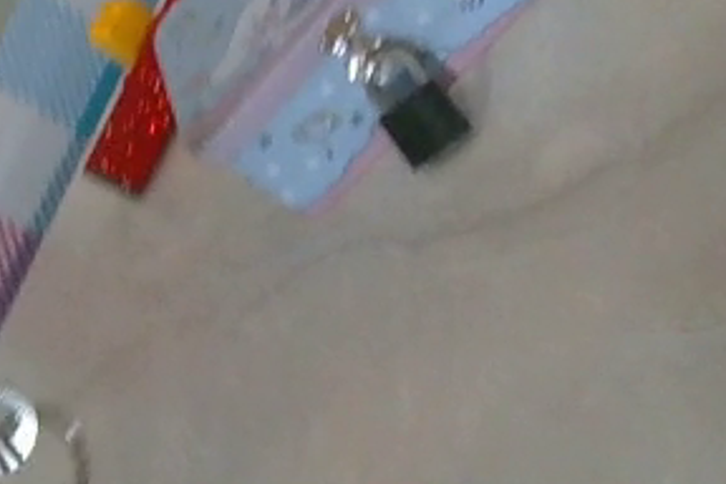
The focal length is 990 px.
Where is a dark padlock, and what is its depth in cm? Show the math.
Position in the image: (424, 124)
Endpoints: (347, 11), (451, 151)
Size in pixels = sqrt((451 - 347)^2 + (151 - 11)^2) = 174 px
True size: about 7.3 cm
Depth = focal length * true size / size in pixels = 990 * 7.3 / 174 = 41.5 cm
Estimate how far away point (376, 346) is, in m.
0.408
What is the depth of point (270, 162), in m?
0.451
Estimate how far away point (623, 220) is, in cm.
34.7
